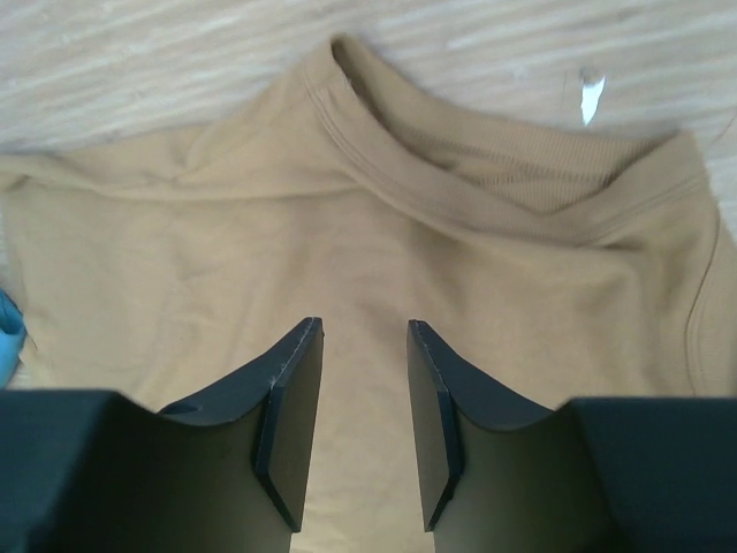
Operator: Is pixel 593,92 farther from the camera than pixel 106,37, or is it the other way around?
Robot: pixel 106,37
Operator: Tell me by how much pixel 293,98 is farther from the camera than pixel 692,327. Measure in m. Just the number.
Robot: 0.057
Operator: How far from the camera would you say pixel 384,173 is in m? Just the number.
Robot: 0.250
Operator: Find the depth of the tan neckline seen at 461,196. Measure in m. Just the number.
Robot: 0.239
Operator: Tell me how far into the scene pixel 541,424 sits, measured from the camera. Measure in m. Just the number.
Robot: 0.041
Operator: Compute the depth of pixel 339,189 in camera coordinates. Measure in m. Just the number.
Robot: 0.265
